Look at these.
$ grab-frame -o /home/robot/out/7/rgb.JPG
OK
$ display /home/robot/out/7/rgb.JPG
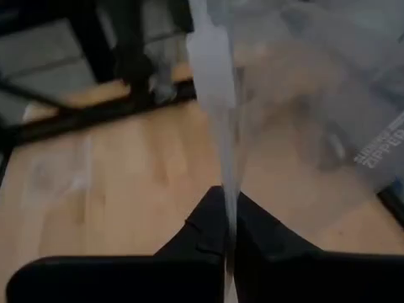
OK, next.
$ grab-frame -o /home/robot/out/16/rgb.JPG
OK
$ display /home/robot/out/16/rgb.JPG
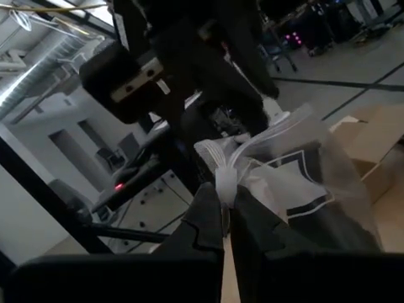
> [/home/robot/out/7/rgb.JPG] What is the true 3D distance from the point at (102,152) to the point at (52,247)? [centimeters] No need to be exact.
around 23 centimetres
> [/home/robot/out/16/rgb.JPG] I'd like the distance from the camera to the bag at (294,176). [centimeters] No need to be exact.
around 12 centimetres
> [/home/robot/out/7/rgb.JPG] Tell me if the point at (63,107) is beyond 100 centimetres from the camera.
no
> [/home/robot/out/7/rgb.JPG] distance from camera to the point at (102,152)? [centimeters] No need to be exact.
around 63 centimetres
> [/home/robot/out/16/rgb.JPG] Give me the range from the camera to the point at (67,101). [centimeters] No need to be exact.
around 504 centimetres
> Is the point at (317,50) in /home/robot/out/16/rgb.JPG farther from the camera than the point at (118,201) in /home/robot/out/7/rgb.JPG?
yes
